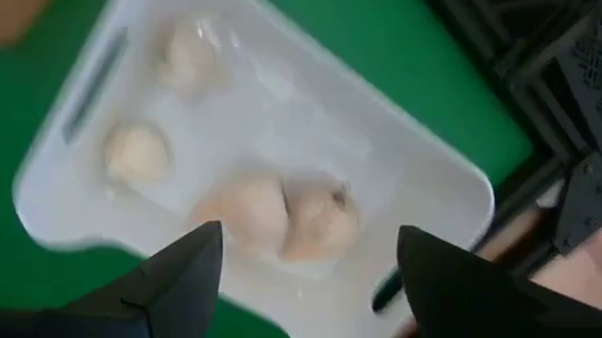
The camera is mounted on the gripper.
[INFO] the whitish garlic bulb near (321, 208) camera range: 0.224 m
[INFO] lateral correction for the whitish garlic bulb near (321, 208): right
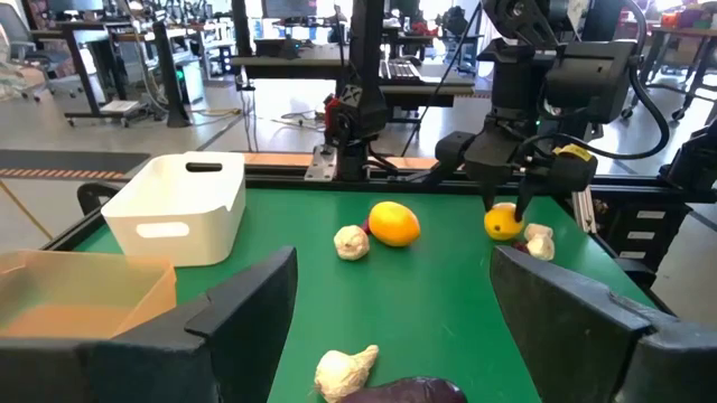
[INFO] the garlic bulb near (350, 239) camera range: 0.457 m
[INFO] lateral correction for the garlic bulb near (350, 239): left
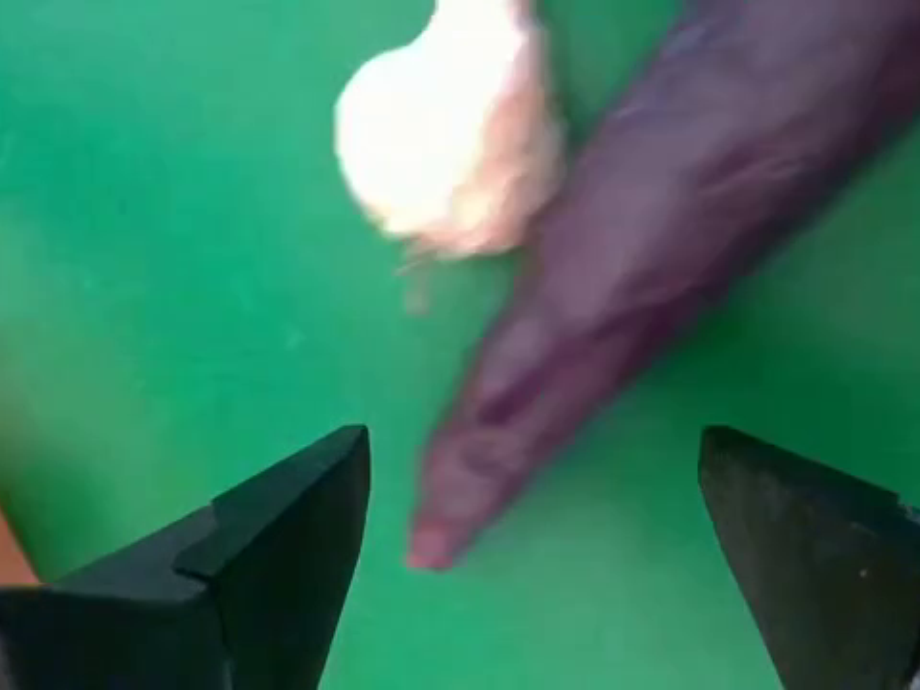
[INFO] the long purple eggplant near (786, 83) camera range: 0.082 m
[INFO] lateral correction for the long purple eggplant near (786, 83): right
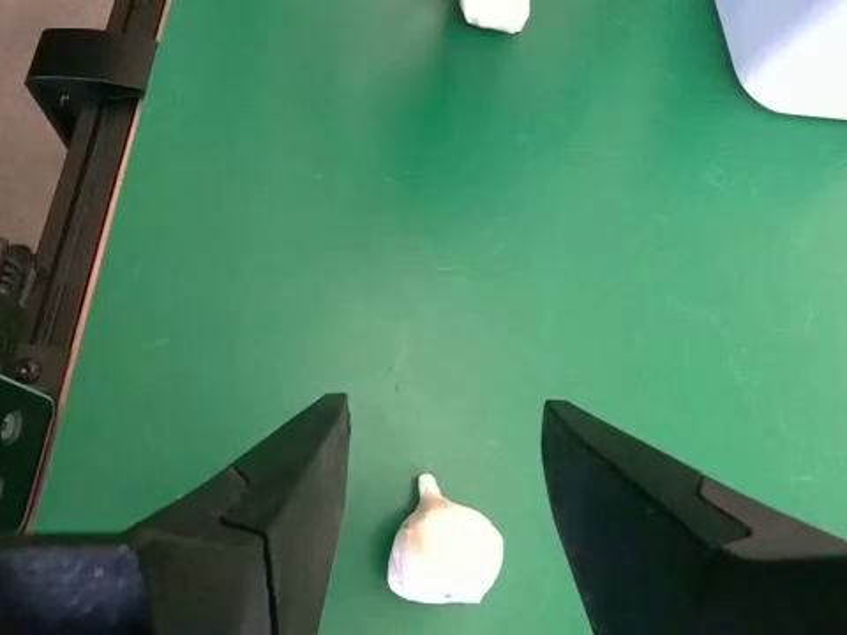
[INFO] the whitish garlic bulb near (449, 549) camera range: 0.170 m
